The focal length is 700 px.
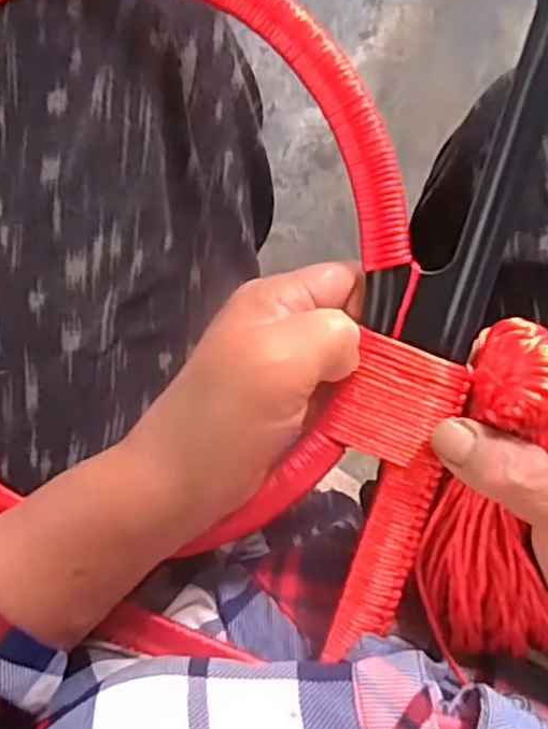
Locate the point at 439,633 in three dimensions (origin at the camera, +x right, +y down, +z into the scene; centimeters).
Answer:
(6.7, 11.0, 30.3)

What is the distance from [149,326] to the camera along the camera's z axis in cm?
31.6

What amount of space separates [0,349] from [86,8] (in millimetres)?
156

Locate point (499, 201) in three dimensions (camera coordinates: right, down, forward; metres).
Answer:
(0.084, -0.063, 0.267)

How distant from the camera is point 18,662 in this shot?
0.274 metres

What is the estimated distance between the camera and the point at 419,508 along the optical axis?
292 mm

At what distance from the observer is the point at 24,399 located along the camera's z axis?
316mm

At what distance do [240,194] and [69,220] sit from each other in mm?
98

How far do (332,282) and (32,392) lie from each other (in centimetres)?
14.6

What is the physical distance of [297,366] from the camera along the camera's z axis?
0.243 m

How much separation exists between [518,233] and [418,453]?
13.5 centimetres

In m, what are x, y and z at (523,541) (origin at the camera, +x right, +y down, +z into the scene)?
(0.095, 0.067, 0.284)

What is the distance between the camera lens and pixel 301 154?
720 mm

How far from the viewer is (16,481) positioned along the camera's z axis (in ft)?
1.085

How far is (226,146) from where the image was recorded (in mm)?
333

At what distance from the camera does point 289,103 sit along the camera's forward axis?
0.710 m
